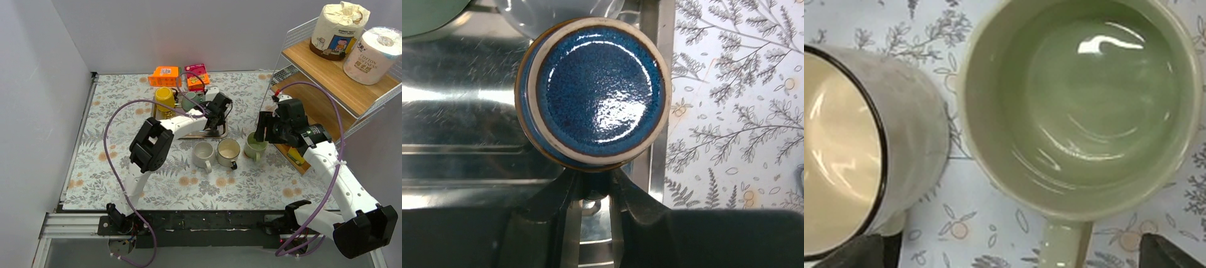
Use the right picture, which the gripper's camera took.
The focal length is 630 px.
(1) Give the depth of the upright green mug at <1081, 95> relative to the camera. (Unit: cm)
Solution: It's about 30.2 cm away.
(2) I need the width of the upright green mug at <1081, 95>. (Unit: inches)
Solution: Best guess: 3.3 in.
